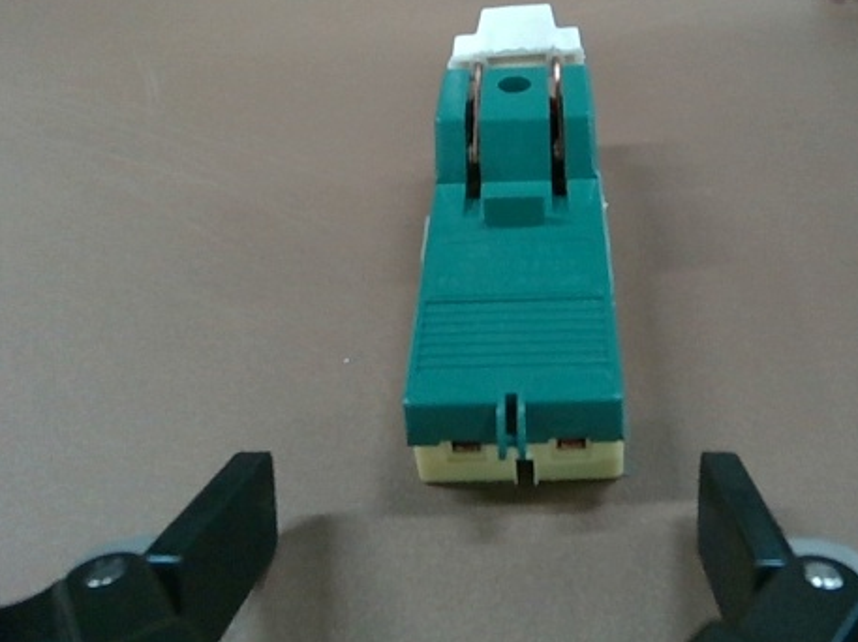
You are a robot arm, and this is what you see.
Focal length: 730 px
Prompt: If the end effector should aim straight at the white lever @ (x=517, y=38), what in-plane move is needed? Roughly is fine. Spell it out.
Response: One centimetre to the right; eleven centimetres up.

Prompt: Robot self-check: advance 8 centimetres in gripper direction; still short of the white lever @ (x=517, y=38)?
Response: Nope.

